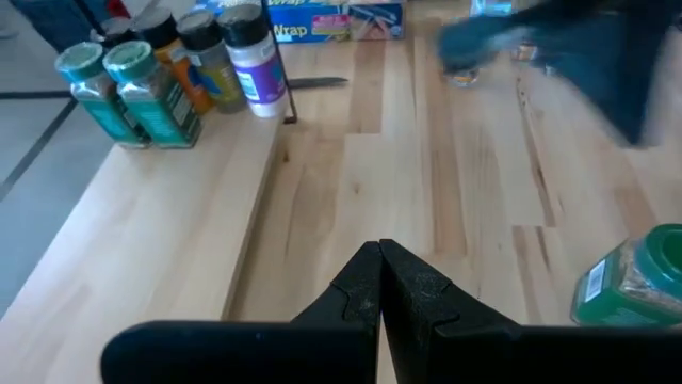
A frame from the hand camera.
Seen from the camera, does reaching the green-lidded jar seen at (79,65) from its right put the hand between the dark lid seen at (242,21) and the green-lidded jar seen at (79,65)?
yes

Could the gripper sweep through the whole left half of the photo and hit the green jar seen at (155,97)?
yes

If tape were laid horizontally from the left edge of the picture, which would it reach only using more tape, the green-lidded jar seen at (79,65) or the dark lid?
the dark lid

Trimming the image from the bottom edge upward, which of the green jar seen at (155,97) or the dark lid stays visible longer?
the dark lid

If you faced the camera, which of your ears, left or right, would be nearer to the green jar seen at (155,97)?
right

